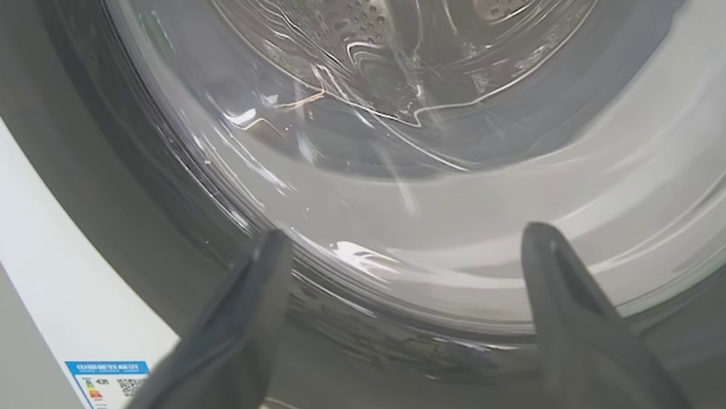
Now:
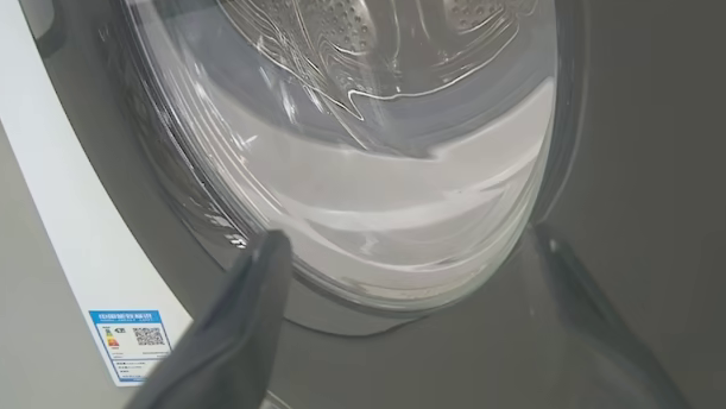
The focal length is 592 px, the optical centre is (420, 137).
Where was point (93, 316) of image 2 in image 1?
[70, 367]
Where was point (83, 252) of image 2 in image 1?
[53, 298]
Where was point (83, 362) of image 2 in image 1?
[67, 403]
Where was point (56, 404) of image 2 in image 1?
out of view
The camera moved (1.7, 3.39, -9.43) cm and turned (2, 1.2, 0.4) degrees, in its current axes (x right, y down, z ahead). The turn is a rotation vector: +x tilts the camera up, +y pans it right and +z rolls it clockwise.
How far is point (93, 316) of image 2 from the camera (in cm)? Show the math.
Match in image 1: (70, 367)
Lens distortion: small
Without the rotation = (70, 367) rotated by (-2, -1.2, -0.4) degrees = (50, 397)
Shift in y = 397 − 316 = 81 px
Pixels from centre = 397 − 137 = 260 px
Depth = (focal length × move down − pixels from centre × move ahead) ÷ shift = (592 × 3.39 − 260 × (-9.43)) ÷ 81 = (2006.88 − (-2451.8)) ÷ 81 = 4458.68 ÷ 81 = 55.0 cm
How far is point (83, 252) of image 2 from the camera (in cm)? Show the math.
Match in image 1: (53, 298)
Lens distortion: small
Without the rotation = (53, 298) rotated by (-2, -1.2, -0.4) degrees = (33, 325)
Shift in y = 325 − 252 = 73 px
Pixels from centre = 325 − 137 = 188 px
Depth = (focal length × move down − pixels from centre × move ahead) ÷ shift = (592 × 3.39 − 188 × (-9.43)) ÷ 73 = (2006.88 − (-1772.84)) ÷ 73 = 3779.72 ÷ 73 = 51.8 cm
